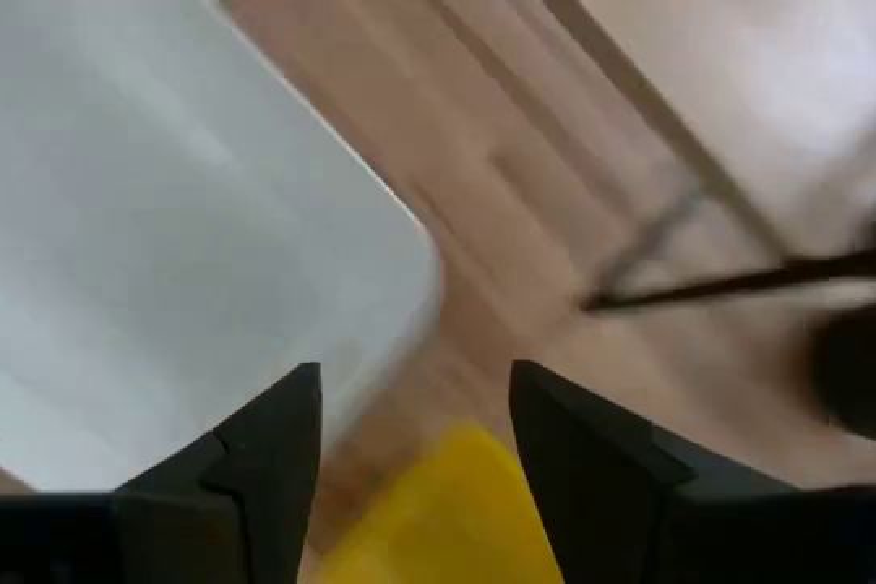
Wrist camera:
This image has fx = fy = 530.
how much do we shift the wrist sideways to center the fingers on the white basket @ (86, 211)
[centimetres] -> left 16.3 centimetres
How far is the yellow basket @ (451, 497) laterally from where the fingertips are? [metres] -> right 0.029 metres
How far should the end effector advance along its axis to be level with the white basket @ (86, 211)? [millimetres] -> 175 millimetres
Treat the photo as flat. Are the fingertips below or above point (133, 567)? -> above
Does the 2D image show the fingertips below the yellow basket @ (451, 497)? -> no
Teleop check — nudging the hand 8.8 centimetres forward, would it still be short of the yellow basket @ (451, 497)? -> yes
